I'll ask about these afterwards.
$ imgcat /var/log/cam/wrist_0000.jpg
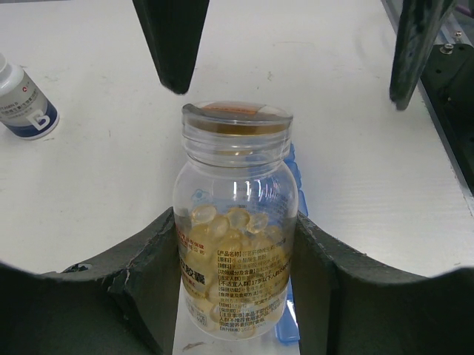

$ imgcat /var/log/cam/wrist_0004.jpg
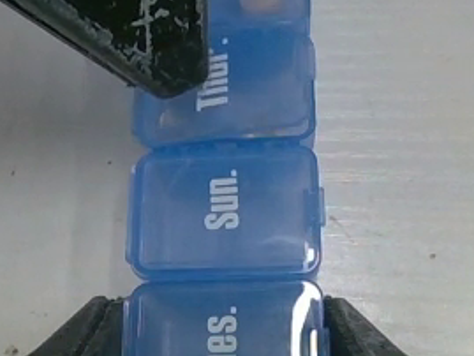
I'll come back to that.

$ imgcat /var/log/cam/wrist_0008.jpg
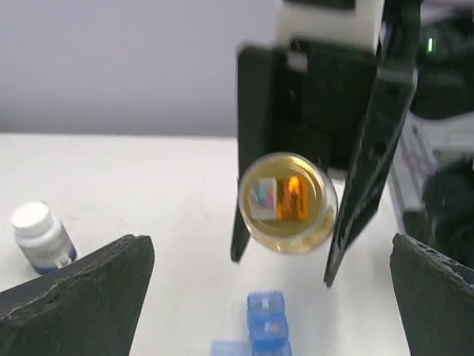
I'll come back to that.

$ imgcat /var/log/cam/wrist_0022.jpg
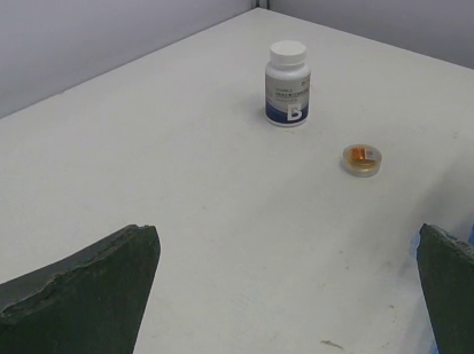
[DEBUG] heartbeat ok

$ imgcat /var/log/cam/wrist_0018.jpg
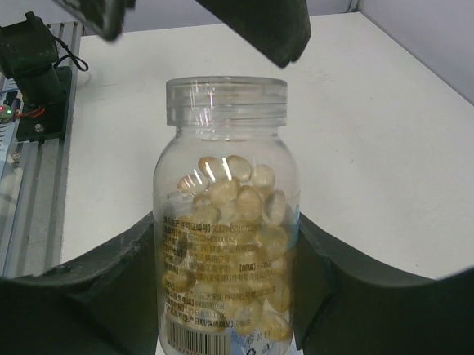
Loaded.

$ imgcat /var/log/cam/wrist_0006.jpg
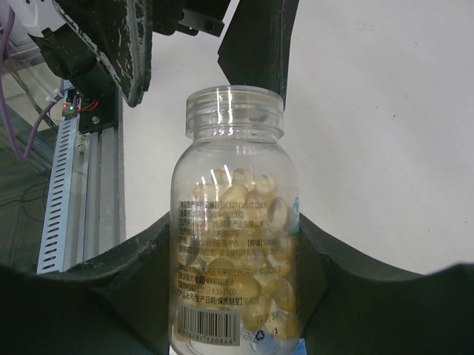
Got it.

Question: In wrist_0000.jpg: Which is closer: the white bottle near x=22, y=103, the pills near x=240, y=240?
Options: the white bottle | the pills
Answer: the pills

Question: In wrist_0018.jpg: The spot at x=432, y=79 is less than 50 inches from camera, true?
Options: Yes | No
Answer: Yes

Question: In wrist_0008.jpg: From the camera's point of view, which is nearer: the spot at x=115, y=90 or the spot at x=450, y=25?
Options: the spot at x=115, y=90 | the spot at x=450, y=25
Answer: the spot at x=450, y=25

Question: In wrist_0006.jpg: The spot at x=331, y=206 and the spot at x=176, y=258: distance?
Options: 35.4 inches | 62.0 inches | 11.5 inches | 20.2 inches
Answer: 11.5 inches

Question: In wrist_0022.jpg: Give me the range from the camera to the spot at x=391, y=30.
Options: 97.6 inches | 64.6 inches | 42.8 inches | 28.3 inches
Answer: 28.3 inches

